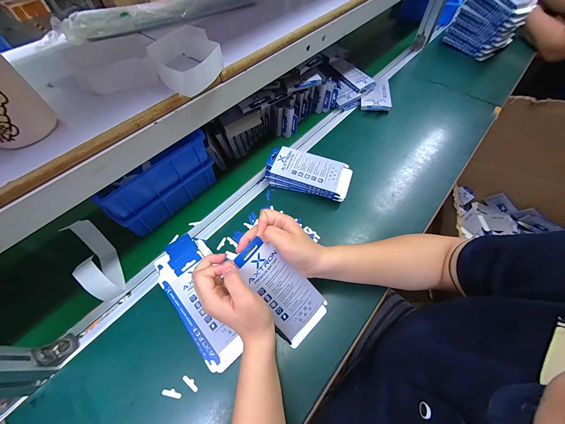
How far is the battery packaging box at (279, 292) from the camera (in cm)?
34.1
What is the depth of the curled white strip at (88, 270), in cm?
39.6
